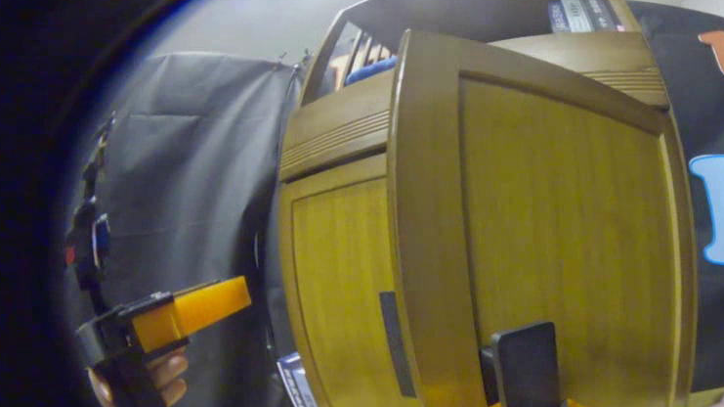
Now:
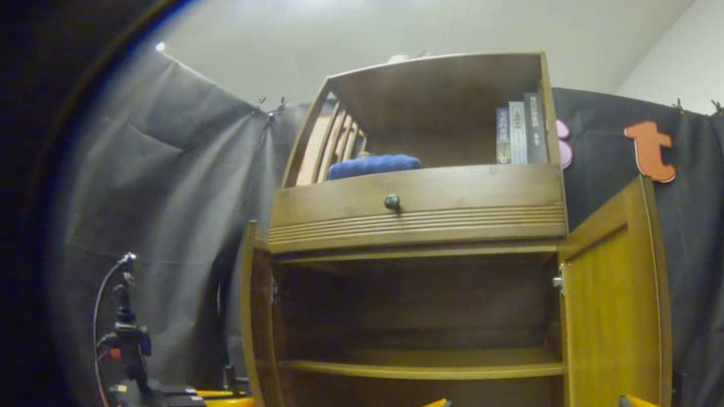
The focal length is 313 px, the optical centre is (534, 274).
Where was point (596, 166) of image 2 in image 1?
[676, 67]
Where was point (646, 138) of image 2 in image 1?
[723, 46]
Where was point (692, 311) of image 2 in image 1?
out of view
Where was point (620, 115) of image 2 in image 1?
[690, 24]
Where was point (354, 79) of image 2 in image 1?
[372, 5]
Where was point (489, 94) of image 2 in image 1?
out of view
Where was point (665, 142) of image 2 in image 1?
out of view
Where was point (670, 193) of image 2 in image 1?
out of view
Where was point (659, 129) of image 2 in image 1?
out of view
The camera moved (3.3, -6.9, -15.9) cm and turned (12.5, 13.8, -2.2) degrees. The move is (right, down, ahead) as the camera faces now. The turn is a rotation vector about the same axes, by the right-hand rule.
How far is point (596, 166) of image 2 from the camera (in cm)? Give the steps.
In image 1: (676, 67)
Lens distortion: too large to triangulate
Estimated depth: about 102.9 cm
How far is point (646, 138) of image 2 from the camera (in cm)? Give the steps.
In image 1: (723, 46)
Lens distortion: too large to triangulate
Estimated depth: about 107.9 cm
